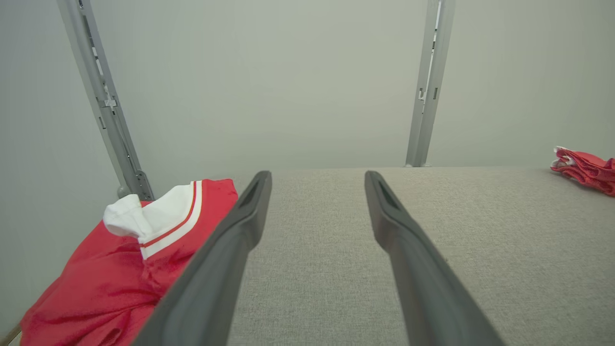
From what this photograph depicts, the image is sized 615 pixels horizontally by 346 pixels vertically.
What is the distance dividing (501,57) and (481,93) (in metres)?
0.11

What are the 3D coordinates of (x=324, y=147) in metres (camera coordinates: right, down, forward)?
(0.062, -0.061, 0.808)

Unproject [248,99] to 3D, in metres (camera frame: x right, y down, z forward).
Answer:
(-0.184, -0.209, 0.745)

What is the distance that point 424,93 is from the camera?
0.73 m

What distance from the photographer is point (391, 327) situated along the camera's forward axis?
213mm

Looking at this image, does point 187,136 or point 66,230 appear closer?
point 66,230

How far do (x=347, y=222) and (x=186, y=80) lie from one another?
2.208 feet

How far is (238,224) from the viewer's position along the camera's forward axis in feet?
0.25

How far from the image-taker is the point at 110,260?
9.14 inches

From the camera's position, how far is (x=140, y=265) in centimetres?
23.4

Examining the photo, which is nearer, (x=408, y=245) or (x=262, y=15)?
(x=408, y=245)

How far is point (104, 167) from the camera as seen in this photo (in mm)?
662

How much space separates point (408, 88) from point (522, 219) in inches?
19.90

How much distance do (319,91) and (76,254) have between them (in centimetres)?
65.6

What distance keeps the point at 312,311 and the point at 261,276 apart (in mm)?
70

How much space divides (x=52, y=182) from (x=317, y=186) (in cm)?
60.5

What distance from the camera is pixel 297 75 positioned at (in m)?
0.71

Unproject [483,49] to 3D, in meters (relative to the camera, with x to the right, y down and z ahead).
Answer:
(0.522, -0.341, 0.669)

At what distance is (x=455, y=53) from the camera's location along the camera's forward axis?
67.6 cm

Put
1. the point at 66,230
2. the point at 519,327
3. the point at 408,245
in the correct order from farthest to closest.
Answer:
1. the point at 66,230
2. the point at 519,327
3. the point at 408,245

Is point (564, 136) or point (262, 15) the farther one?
point (564, 136)

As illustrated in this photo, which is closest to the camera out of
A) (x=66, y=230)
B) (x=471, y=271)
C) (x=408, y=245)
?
(x=408, y=245)

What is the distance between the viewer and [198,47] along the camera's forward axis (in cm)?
68.3
